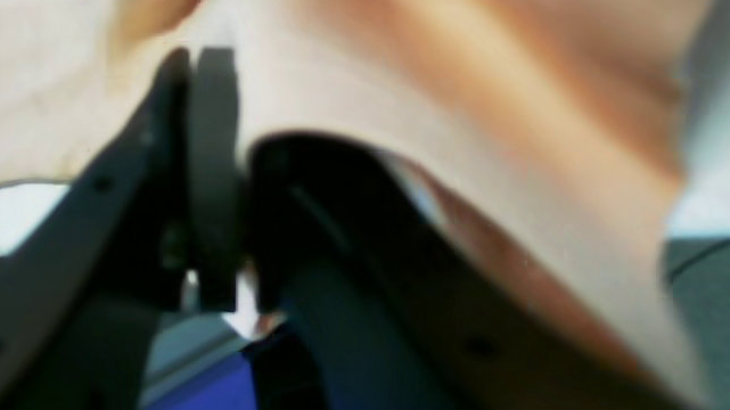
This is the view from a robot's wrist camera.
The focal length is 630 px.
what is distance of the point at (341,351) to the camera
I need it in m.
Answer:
0.083
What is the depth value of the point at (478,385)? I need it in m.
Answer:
0.060
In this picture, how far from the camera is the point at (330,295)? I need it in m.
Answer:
0.083
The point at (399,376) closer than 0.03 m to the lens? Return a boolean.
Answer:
False
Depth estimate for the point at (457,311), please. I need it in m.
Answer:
0.068
